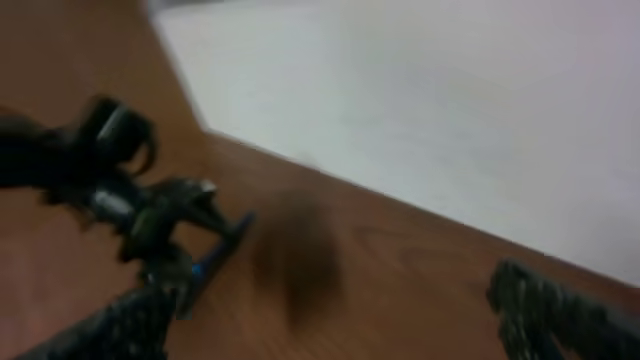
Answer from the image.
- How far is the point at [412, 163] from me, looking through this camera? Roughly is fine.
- 0.52 m.
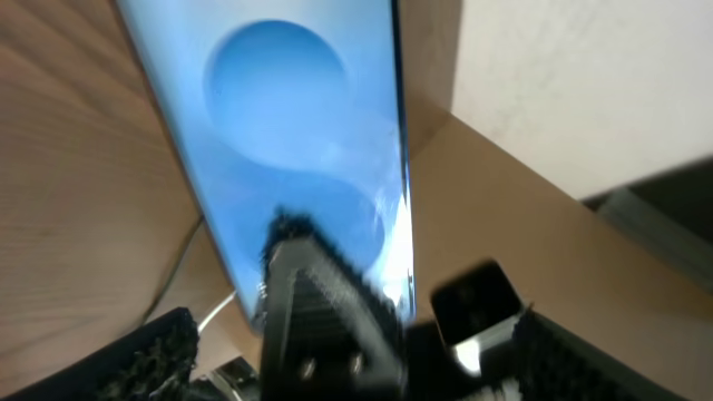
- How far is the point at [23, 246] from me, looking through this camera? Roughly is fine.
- 0.22 m.
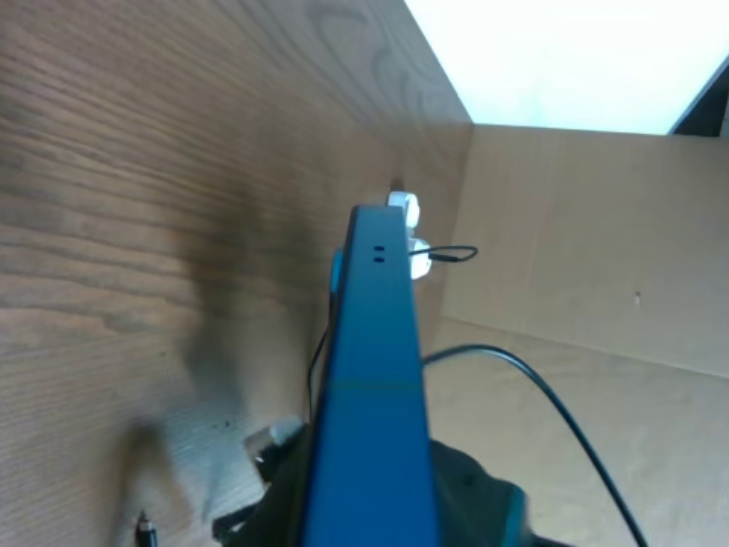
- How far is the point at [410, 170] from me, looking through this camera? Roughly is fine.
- 0.70 m.
